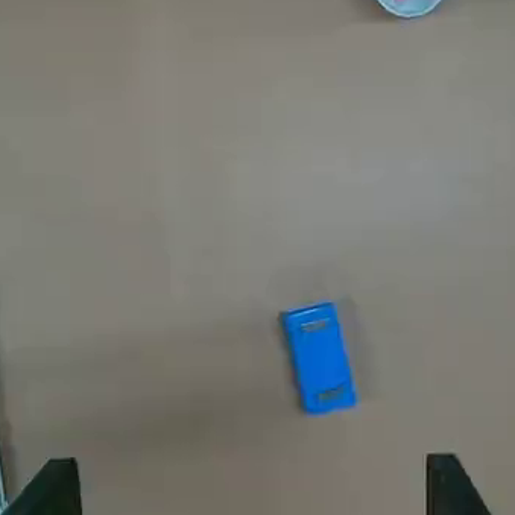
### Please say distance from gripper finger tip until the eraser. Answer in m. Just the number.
0.447

